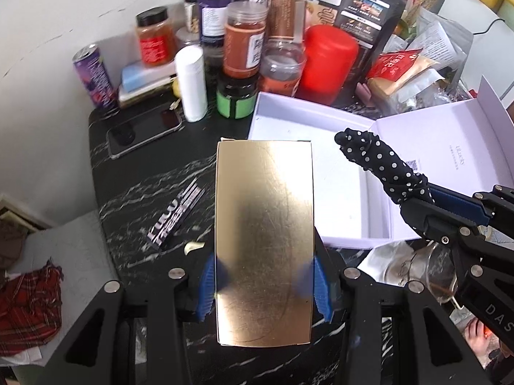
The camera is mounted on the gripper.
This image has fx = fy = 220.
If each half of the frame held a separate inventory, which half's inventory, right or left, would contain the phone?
Left

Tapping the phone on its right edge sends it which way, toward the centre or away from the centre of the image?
Away from the centre

